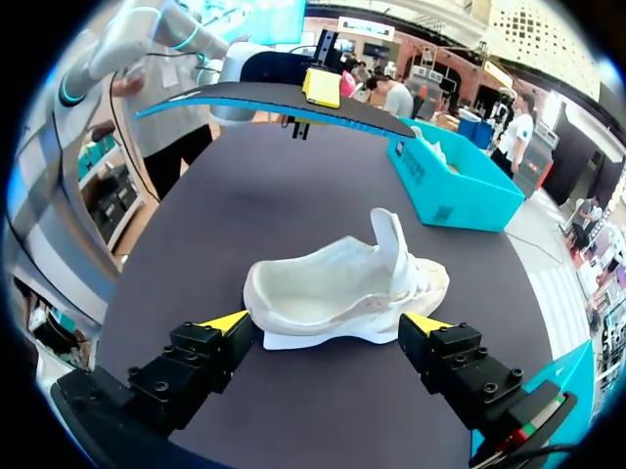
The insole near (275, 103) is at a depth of 9 cm.
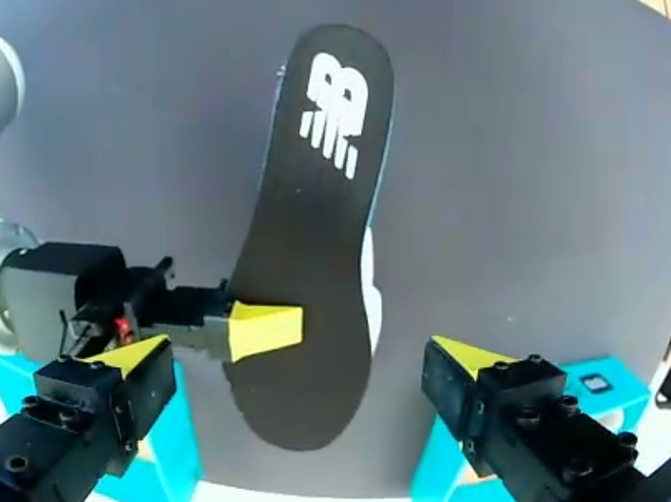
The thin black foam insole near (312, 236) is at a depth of 17 cm.
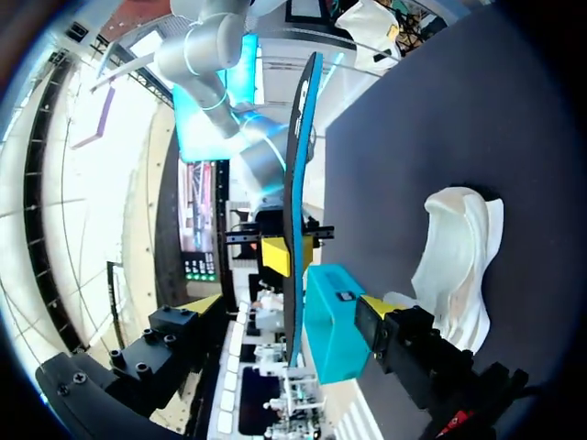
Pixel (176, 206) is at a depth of 594 cm.
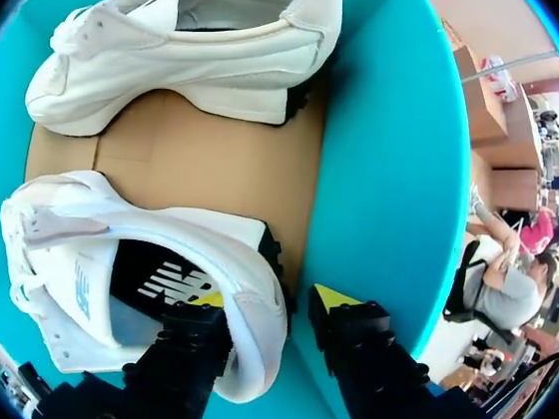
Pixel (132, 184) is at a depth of 15 cm.
